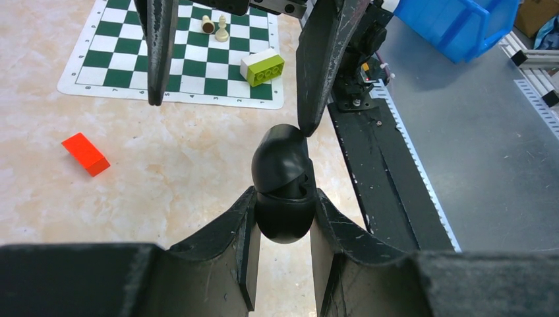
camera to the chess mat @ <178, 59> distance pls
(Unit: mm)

480 millimeters

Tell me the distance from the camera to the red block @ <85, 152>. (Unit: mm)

346 millimeters

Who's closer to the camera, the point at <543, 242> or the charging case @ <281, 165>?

The charging case @ <281, 165>

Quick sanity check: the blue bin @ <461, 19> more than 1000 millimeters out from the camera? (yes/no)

No

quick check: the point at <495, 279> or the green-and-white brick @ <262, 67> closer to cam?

The point at <495, 279>

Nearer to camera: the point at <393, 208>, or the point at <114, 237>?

The point at <114, 237>

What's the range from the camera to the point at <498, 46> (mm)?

700 millimeters

